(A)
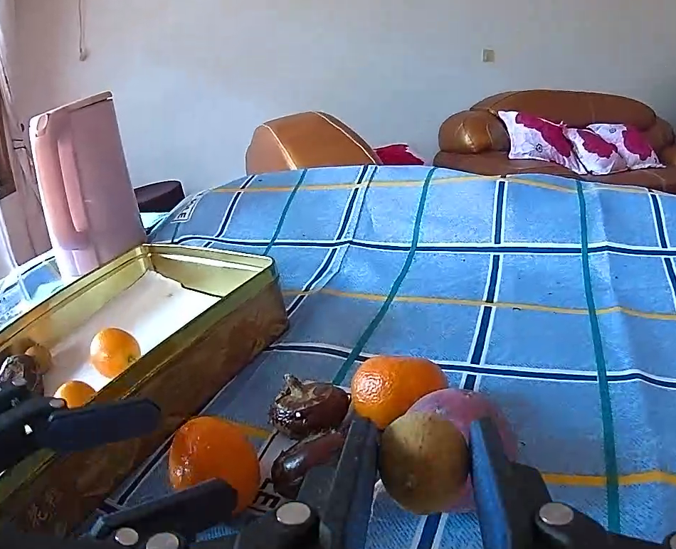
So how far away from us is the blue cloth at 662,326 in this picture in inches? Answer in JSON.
{"result_in": 9.6}
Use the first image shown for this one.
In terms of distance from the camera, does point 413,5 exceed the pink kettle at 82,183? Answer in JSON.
{"result": true}
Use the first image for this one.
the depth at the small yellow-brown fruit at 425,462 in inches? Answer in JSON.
{"result_in": 4.0}
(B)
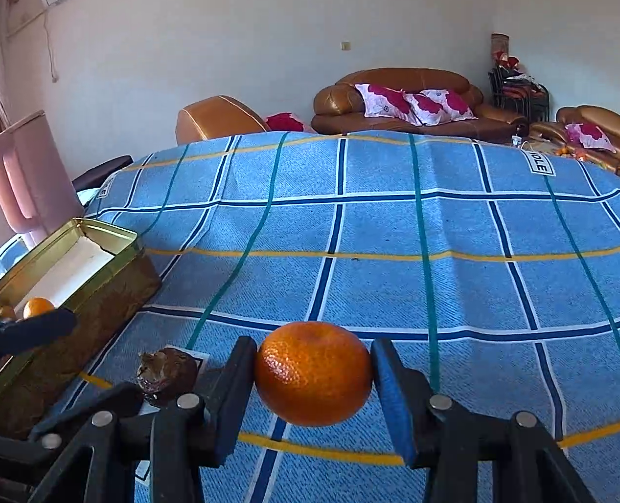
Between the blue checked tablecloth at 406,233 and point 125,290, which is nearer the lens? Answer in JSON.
{"result": "point 125,290"}
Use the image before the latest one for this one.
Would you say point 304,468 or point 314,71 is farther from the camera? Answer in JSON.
{"result": "point 314,71"}
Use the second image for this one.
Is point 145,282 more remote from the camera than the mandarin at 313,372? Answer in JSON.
{"result": true}
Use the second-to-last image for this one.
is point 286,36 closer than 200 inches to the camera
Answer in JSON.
{"result": true}
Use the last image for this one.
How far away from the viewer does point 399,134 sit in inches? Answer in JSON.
{"result_in": 12.7}
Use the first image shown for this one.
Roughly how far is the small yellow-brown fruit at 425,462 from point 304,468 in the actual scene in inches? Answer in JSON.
{"result_in": 3.3}
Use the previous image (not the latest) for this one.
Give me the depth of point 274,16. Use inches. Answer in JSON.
{"result_in": 87.5}
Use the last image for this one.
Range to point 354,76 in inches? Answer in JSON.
{"result_in": 93.6}
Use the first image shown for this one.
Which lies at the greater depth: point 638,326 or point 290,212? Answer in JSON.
{"result": "point 290,212"}
